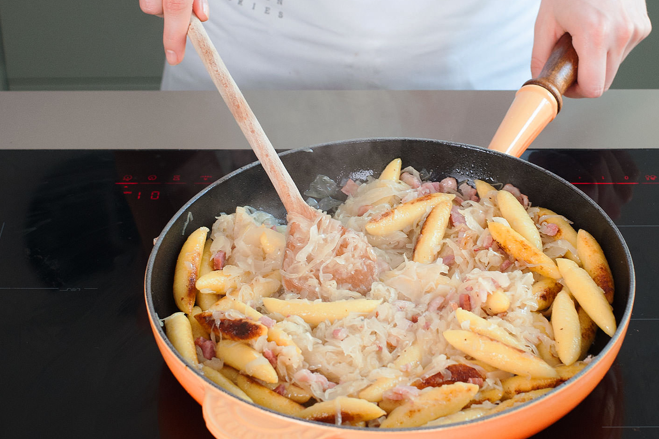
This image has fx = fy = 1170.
the wooden spoon handle at [247, 122] grip opening	13 millimetres
viewer distance to the wooden spoon handle at [247, 122]	715 millimetres
